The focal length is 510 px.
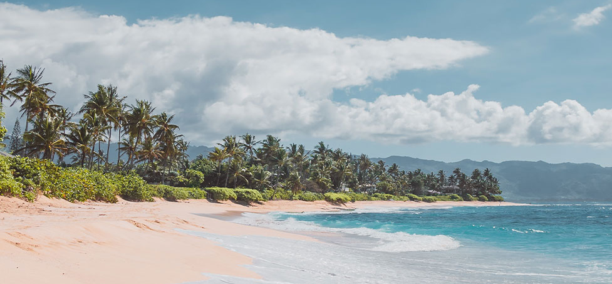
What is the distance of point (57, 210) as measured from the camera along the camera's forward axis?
74.3 feet

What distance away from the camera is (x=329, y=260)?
13.8m

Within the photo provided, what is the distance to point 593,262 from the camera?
1679cm

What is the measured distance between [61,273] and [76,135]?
50.3 meters

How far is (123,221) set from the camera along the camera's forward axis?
604 inches

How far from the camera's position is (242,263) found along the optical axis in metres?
11.5

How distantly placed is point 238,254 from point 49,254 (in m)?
5.40

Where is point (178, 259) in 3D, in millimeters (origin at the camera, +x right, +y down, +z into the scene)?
(-2845, 2613, 10977)

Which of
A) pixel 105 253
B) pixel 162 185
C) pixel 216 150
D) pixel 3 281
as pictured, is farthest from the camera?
pixel 216 150

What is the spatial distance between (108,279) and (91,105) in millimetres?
55065

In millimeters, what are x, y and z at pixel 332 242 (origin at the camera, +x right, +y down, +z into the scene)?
(1097, 4328, 21331)

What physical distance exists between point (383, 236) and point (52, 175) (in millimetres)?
19070

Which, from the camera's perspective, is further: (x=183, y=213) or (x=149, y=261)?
(x=183, y=213)

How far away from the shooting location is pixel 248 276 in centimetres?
976

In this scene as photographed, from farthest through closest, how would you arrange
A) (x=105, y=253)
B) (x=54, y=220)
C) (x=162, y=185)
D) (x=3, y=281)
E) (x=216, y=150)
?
(x=216, y=150), (x=162, y=185), (x=54, y=220), (x=105, y=253), (x=3, y=281)

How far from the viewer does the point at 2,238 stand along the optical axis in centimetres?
823

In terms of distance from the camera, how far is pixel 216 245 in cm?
1460

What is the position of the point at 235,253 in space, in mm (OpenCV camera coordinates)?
(-1893, 2969, 13124)

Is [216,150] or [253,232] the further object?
[216,150]

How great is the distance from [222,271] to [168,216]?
47.8ft

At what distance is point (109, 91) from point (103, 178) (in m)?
24.9

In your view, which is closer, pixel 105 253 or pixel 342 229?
pixel 105 253

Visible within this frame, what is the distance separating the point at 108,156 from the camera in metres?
59.3
